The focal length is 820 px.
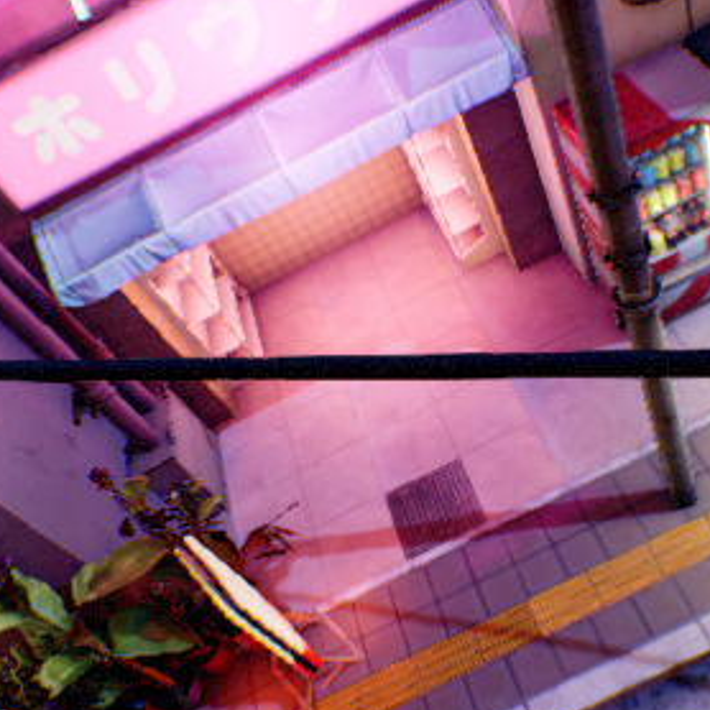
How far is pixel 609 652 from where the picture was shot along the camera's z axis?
5682mm

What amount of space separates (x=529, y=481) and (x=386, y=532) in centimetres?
135

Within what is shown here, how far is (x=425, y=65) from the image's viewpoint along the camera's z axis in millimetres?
6403

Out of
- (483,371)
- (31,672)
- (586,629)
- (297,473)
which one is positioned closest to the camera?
(483,371)

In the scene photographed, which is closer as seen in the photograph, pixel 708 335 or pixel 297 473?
pixel 708 335

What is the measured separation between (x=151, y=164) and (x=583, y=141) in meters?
3.96

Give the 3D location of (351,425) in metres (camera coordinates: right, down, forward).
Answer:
(-0.01, 0.72, 8.18)

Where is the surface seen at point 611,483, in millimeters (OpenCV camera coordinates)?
(2135, 1073, 6537)

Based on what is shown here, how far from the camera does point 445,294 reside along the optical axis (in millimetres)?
8828

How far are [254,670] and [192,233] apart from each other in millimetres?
3627

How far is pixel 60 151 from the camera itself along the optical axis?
6.49 metres

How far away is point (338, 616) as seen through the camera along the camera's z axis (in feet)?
22.4

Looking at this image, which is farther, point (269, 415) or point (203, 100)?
point (269, 415)

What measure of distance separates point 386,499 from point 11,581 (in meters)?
3.20

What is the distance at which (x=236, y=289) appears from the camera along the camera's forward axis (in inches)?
401

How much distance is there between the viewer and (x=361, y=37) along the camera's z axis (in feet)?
21.0

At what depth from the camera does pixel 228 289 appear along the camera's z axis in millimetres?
9659

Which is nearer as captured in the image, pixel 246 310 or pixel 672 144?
pixel 672 144

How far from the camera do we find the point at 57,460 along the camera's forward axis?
652 centimetres

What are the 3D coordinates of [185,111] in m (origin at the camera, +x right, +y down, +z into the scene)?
(-1.26, -1.84, 6.49)

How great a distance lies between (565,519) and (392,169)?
483 cm

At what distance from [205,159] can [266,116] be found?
0.59m

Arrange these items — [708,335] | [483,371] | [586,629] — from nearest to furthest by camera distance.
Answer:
[483,371] < [586,629] < [708,335]
